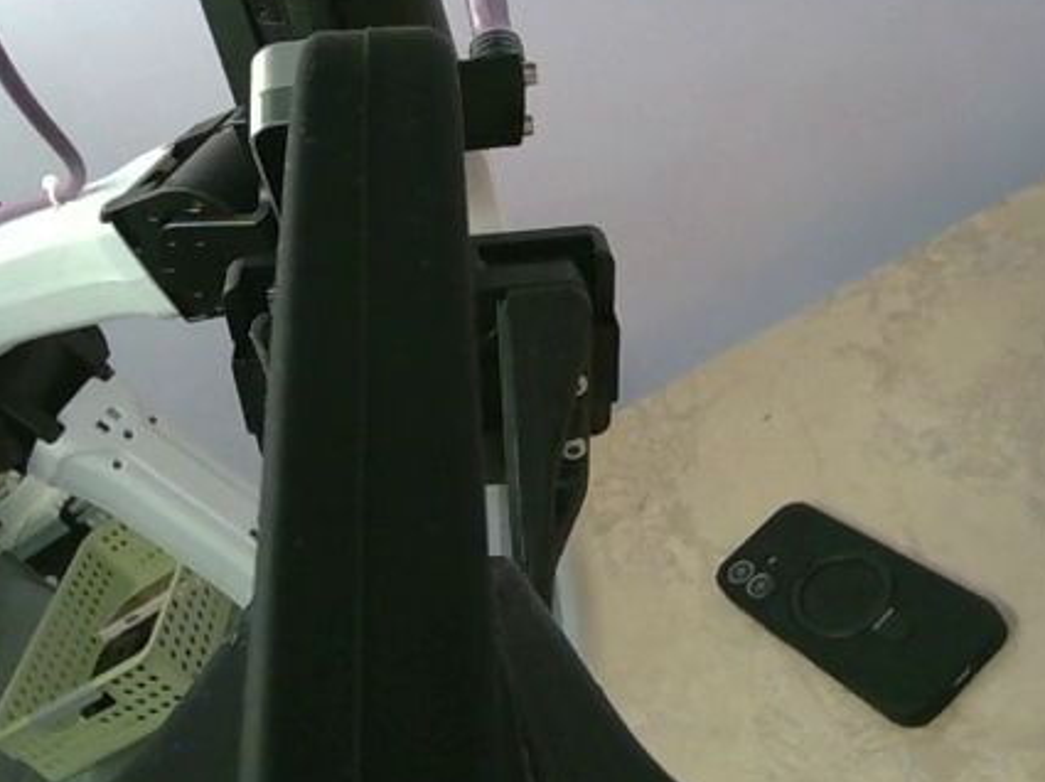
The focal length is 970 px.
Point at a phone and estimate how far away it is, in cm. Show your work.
Position in the image: (874, 618)
Endpoints: (818, 664), (899, 553)
Span in the image = √((899 − 818)² + (664 − 553)²) = 137 px
True span ≈ 7.5 cm
Distance = focal length × true span / span in the image = 970 × 7.5 / 137 = 53.1 cm
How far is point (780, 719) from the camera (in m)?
0.49
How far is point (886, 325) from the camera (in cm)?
66.8
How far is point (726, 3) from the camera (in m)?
0.69
